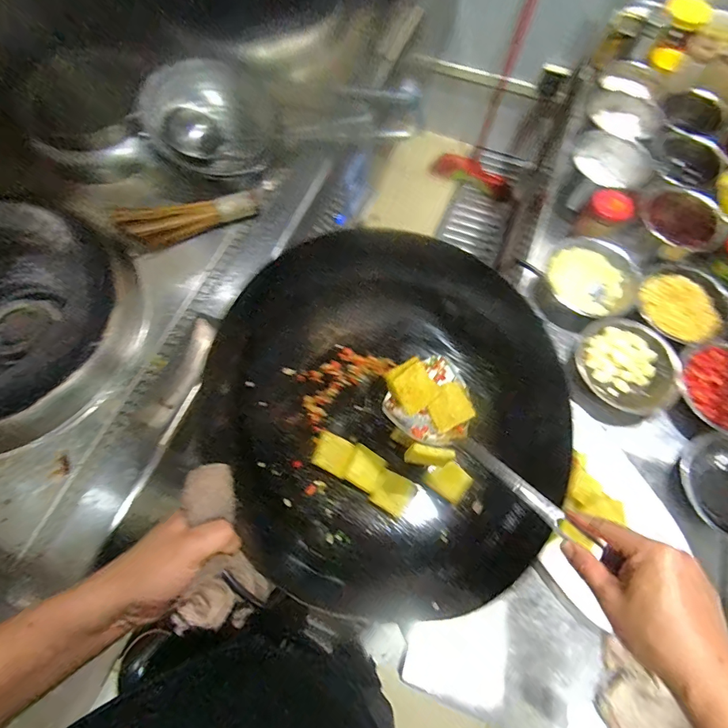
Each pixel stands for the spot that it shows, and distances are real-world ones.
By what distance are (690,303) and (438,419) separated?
607 millimetres

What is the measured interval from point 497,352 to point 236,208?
61.8 centimetres

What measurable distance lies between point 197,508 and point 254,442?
0.129 meters

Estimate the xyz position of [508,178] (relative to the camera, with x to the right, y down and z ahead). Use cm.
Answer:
(61.5, -78.6, 175.2)

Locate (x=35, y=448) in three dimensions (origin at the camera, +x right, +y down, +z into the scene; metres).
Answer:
(-0.572, 0.148, 0.718)

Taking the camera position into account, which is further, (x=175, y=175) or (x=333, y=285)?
(x=175, y=175)

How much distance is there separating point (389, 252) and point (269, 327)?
18.7cm

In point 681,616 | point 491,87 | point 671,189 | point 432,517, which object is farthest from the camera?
point 491,87

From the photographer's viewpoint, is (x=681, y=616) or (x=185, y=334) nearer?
(x=681, y=616)

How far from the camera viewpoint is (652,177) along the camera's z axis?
787mm

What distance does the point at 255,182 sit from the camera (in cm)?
92.9

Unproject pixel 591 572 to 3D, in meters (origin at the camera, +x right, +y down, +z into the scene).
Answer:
(0.189, 0.173, 0.343)

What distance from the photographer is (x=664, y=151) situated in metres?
0.797

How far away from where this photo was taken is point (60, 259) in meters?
0.837

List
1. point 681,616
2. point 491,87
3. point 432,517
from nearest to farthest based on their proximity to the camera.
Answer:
point 681,616 < point 432,517 < point 491,87

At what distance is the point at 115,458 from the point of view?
68.3 centimetres

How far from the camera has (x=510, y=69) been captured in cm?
150.2

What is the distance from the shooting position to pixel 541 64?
5.038 feet

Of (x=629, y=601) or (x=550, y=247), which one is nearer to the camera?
(x=629, y=601)

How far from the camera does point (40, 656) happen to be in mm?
308

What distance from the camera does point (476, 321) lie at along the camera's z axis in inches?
22.60

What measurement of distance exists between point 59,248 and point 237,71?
519 millimetres

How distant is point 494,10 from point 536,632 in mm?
1822
